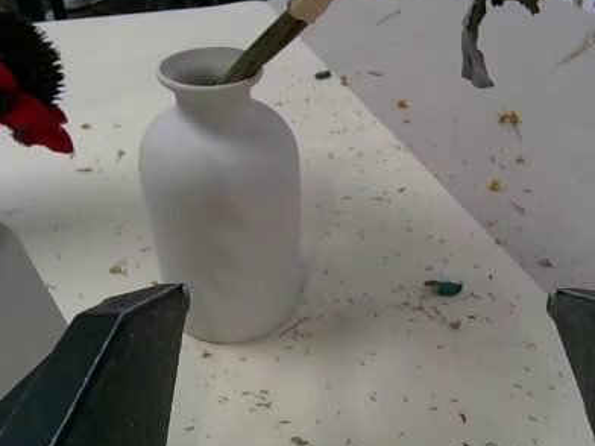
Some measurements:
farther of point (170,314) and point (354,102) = point (354,102)
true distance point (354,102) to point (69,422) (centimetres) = 51.9
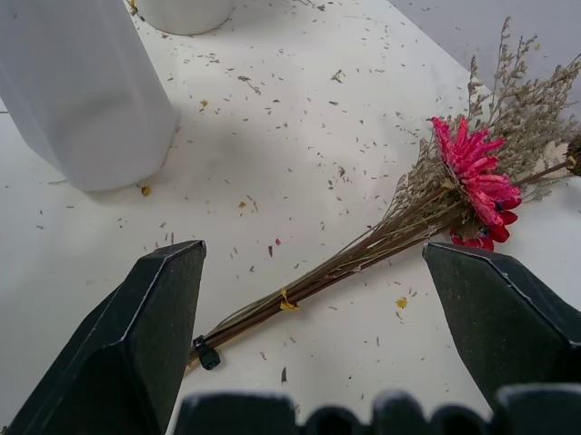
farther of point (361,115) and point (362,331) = point (361,115)
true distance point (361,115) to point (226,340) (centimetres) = 18.3
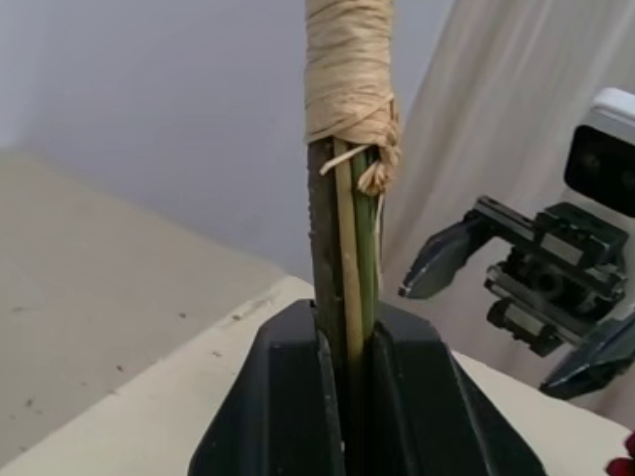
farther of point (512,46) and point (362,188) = point (512,46)
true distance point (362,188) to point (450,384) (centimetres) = 2.5
